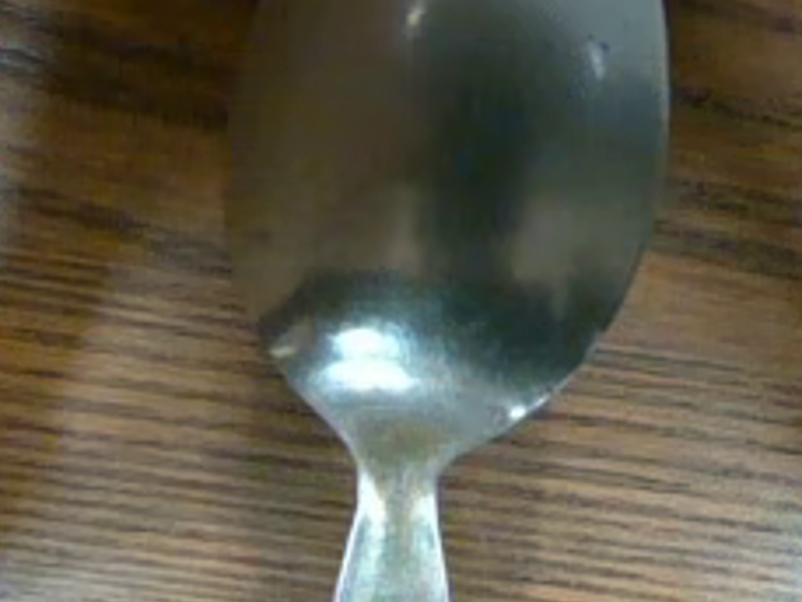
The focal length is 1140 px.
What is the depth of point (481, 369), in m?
0.073
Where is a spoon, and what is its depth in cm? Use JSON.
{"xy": [450, 85], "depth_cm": 6.8}
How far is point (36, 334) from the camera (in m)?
0.091
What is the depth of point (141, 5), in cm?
8.0
